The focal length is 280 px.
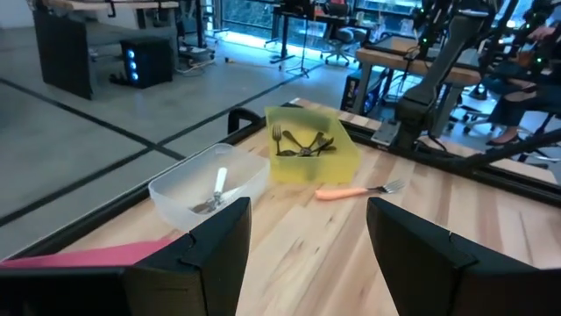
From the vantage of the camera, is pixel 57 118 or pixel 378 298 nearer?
pixel 378 298

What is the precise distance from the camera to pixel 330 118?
774mm

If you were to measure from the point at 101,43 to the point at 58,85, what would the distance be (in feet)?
2.320

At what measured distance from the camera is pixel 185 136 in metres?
2.330

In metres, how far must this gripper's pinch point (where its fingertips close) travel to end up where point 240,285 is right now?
0.037

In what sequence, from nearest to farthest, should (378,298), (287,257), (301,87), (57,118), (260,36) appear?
1. (378,298)
2. (287,257)
3. (57,118)
4. (301,87)
5. (260,36)

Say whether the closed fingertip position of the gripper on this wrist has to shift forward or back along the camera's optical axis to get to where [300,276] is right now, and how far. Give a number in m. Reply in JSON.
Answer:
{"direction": "forward", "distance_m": 0.296}

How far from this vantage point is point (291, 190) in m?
0.570

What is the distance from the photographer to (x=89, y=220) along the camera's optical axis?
0.430 meters

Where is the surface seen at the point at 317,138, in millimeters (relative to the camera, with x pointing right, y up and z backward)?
(91, 59, -753)

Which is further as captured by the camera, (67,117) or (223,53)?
(223,53)

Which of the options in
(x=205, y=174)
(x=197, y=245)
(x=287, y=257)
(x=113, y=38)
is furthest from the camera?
(x=113, y=38)

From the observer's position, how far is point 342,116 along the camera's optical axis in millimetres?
898

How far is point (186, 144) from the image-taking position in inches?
88.10

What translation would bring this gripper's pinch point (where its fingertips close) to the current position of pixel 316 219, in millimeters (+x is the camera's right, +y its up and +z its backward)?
(49, -85, -396)

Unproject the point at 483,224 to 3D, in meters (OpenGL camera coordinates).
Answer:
(0.381, -0.121, -0.536)

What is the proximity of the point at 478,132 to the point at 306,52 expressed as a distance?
9.109ft

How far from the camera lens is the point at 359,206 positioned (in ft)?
1.788

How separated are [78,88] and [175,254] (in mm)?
3536

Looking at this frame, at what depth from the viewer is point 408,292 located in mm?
78

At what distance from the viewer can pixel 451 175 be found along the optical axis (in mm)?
668

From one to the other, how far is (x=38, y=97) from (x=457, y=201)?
3.547 m

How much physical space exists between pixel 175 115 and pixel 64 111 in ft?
3.199

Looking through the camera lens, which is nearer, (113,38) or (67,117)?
(67,117)

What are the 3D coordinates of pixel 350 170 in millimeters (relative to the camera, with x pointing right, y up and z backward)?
(138, -21, -588)

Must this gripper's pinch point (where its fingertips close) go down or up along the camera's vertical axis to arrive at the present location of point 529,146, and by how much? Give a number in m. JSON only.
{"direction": "up", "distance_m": 0.049}

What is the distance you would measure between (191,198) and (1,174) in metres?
2.028
